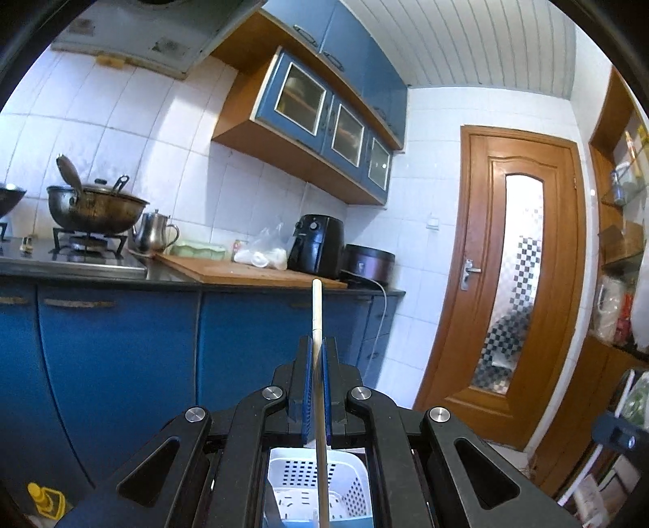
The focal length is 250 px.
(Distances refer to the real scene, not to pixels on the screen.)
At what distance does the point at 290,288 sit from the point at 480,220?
1192 millimetres

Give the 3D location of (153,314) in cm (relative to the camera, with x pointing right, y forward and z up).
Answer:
(-33.8, 42.9, -7.5)

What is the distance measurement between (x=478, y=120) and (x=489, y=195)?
583mm

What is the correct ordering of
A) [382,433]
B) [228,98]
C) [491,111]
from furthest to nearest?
[491,111] > [228,98] > [382,433]

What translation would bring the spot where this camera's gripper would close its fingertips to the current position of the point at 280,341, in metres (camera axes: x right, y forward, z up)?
(-0.119, 0.616, -0.160)

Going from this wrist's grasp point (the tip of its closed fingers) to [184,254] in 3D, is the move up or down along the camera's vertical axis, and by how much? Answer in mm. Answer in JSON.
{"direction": "up", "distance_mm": 125}

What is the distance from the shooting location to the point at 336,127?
104.6 cm

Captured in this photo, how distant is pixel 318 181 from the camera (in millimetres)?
1349

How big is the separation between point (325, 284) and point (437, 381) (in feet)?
3.369

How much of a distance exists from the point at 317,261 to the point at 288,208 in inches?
16.58

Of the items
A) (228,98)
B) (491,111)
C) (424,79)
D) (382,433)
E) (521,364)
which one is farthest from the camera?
(424,79)

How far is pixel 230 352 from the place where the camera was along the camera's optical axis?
605 mm

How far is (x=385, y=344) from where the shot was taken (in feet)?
4.879

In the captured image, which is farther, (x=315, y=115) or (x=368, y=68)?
(x=368, y=68)

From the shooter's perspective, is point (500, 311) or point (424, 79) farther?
point (424, 79)

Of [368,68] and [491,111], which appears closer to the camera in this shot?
[368,68]

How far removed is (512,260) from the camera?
1.097m

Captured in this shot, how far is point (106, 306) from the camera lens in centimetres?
33.8

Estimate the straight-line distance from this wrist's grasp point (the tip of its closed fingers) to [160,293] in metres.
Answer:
0.445

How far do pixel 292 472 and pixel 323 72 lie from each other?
1334 millimetres

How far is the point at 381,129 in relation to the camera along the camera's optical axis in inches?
50.74

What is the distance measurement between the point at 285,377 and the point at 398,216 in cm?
159.8

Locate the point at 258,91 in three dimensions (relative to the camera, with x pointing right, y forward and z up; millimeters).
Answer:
(-223, 714, 681)

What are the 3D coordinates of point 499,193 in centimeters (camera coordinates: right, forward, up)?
(106.0, 113.8, 49.8)

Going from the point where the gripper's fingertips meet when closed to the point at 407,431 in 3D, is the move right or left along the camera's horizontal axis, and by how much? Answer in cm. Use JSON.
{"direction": "right", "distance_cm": 2.8}

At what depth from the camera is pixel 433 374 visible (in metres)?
1.328

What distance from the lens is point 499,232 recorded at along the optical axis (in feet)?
3.753
